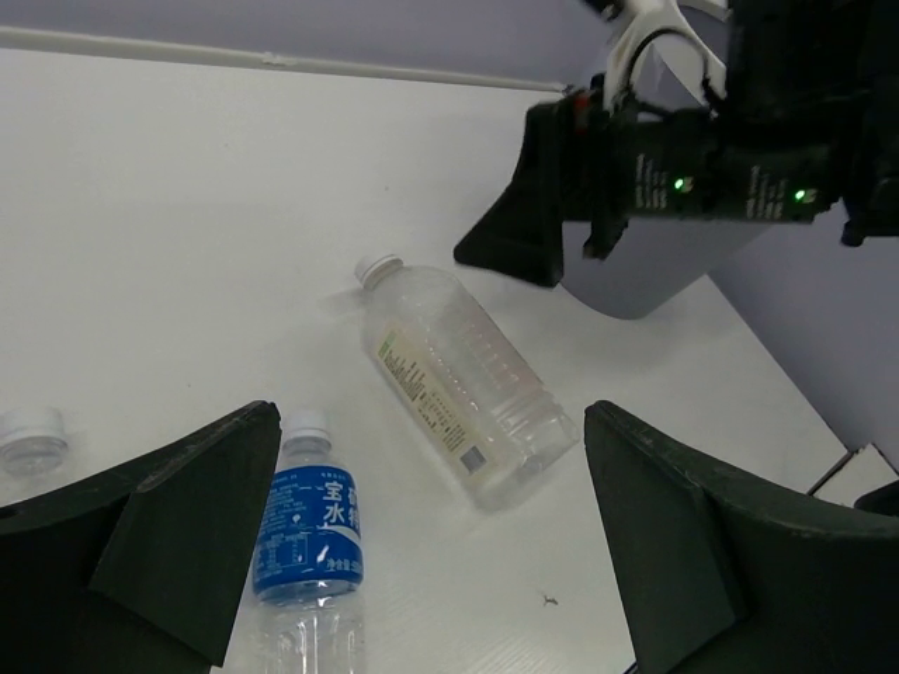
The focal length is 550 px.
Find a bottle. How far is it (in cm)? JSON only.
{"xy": [469, 389], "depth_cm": 41.4}
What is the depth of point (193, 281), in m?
0.435
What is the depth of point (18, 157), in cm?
42.7
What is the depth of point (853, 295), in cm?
71.0
